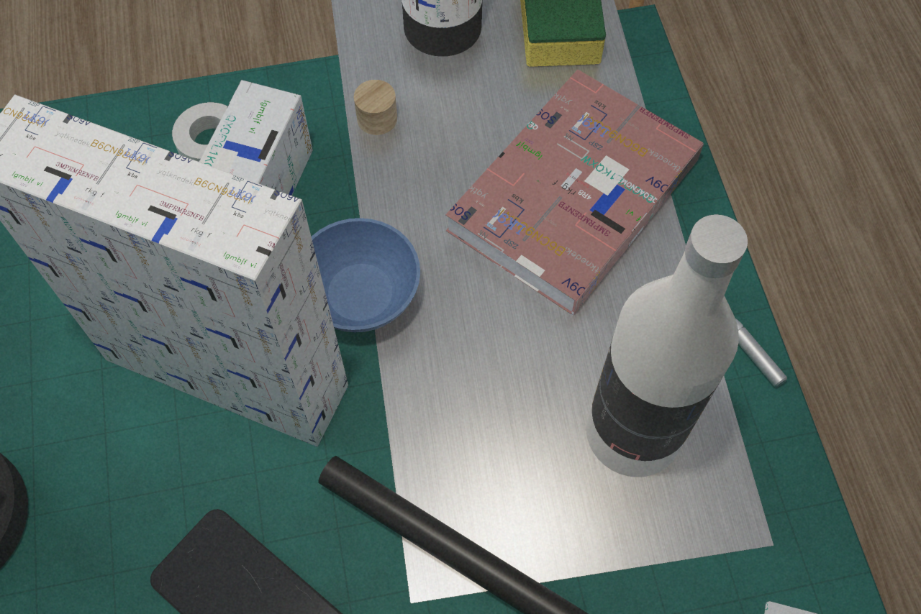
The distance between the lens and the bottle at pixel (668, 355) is 0.625 m.
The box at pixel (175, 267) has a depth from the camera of 0.598 m.
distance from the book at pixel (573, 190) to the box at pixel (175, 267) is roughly 0.401 m
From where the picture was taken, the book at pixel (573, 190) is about 0.891 m away.
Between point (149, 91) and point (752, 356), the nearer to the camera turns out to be point (752, 356).
